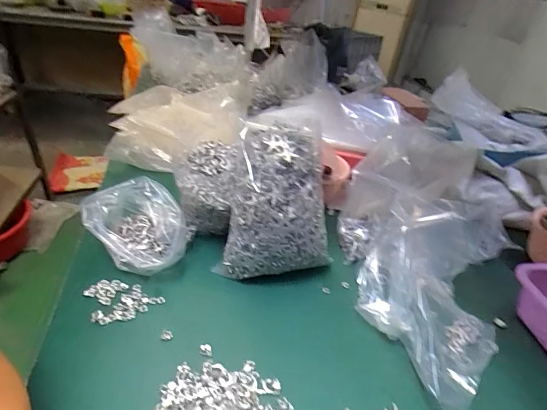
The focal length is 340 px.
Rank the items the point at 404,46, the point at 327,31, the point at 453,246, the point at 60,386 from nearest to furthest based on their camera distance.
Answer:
the point at 60,386 → the point at 453,246 → the point at 327,31 → the point at 404,46

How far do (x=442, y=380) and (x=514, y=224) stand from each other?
0.48 meters

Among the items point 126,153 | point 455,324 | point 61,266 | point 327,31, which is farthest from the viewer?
point 61,266

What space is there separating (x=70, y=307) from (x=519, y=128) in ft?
2.91

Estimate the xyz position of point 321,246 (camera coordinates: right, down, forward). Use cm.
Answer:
(7.4, 6.3, 52.8)

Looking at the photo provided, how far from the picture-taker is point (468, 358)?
47.2 cm

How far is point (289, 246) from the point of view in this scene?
0.49 m

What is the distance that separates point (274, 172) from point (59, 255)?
1353 mm

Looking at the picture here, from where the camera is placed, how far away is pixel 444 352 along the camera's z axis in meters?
0.47

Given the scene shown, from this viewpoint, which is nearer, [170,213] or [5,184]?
[170,213]

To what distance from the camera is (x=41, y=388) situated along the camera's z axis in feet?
1.21

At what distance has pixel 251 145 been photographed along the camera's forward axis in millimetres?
499

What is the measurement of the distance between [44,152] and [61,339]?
2.14 metres

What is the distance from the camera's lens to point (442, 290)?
0.58 m

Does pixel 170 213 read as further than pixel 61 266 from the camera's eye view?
No

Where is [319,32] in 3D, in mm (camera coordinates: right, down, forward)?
(143, -540, 1074)

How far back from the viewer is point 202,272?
21.52 inches

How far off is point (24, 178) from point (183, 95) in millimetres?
962

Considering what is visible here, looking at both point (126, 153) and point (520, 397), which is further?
point (126, 153)

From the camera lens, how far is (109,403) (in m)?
0.37

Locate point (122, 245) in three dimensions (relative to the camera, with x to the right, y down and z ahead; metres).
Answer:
(-0.222, 0.059, 0.504)

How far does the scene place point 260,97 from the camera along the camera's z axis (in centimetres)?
113.7

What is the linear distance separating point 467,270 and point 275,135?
0.42m
